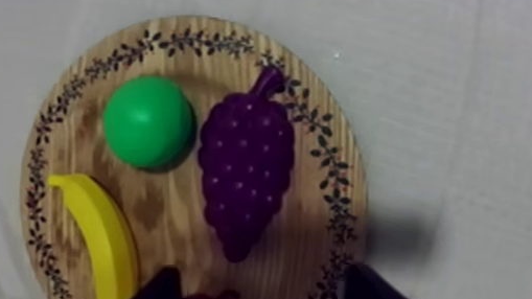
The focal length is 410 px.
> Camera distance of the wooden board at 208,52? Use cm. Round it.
32 centimetres
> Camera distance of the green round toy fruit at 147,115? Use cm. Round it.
28 centimetres
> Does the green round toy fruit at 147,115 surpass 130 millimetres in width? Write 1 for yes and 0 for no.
0
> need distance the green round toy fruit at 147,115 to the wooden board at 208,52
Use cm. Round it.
8 centimetres
